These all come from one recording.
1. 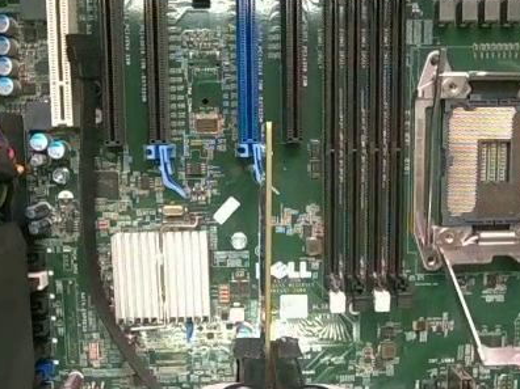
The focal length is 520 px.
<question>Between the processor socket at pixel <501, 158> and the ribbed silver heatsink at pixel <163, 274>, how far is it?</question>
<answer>16.9 cm</answer>
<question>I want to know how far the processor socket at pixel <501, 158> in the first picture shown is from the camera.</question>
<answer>24.8 cm</answer>
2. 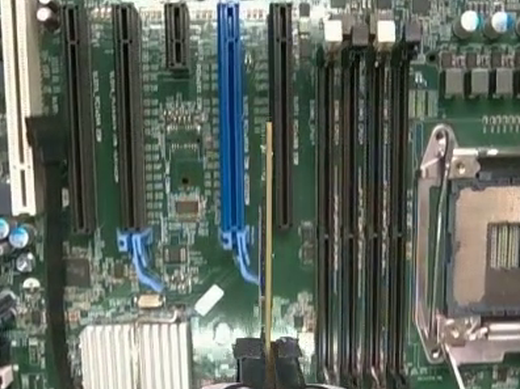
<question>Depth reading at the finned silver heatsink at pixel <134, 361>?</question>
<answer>21.4 cm</answer>
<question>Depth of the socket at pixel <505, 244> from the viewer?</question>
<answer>22.3 cm</answer>
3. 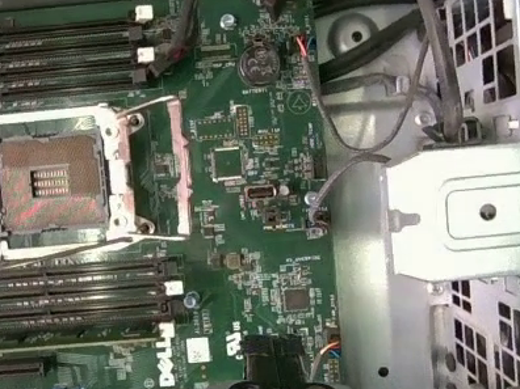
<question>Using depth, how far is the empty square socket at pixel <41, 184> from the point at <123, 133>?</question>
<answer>5.4 cm</answer>
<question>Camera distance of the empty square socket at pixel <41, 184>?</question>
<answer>26.6 cm</answer>
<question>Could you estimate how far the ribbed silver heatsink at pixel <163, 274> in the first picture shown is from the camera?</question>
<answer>23.9 cm</answer>
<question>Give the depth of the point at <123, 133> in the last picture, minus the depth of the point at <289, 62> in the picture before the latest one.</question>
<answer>5.2 cm</answer>
